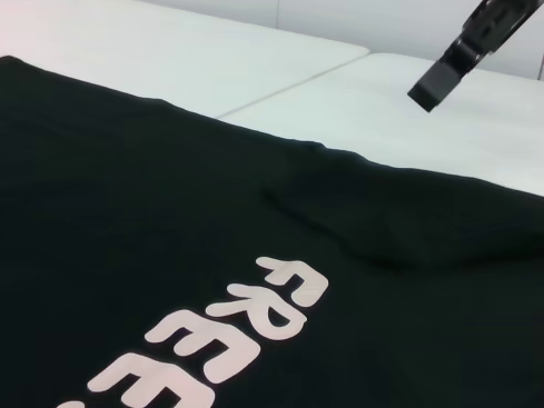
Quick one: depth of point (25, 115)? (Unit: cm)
58.5

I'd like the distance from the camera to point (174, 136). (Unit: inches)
22.3

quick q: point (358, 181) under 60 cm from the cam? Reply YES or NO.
YES.

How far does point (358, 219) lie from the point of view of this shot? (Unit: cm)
45.5

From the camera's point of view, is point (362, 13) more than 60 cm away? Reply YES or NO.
YES.

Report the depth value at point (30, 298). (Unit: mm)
351

